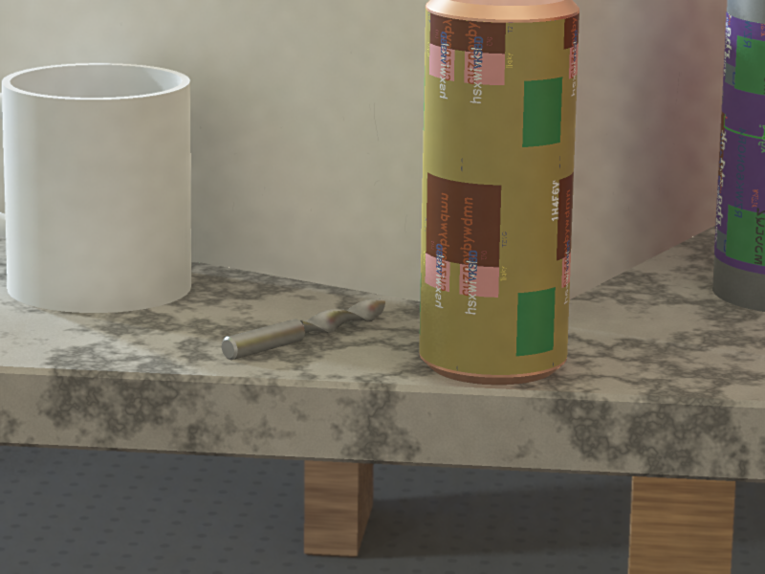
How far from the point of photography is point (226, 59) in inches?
40.04

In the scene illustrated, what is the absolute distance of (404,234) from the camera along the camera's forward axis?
0.992 metres

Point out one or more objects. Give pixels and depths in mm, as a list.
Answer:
- can (497, 187): 872 mm

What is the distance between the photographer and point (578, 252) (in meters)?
1.001

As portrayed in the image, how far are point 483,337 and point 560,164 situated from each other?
0.066m

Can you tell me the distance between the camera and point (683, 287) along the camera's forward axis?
102.1cm

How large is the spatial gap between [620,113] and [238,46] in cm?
15.4

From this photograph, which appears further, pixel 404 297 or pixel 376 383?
pixel 404 297

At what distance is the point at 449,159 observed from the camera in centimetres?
87.6

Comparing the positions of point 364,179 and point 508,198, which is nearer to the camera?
point 508,198

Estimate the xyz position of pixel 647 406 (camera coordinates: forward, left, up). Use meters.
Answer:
(0.885, -0.092, -0.041)

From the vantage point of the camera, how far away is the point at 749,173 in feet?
3.214

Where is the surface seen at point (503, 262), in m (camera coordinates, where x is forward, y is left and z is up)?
(0.879, -0.042, 0.008)

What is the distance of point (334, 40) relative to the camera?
3.244 feet

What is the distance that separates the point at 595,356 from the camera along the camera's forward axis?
929 mm

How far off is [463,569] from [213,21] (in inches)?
76.87

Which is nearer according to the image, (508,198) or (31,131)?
(508,198)

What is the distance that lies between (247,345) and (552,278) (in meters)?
0.114
